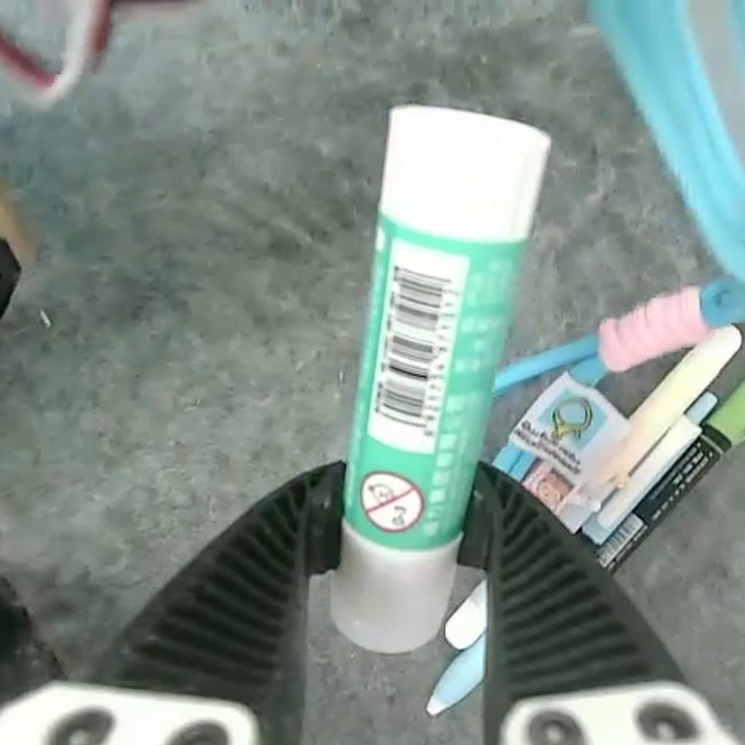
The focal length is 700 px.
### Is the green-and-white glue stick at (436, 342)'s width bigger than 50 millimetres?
Nope.

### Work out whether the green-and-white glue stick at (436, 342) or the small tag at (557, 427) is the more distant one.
The small tag.

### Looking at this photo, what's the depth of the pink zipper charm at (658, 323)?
Around 21.3 centimetres.

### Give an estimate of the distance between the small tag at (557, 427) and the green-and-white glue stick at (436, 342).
Around 13.7 centimetres.

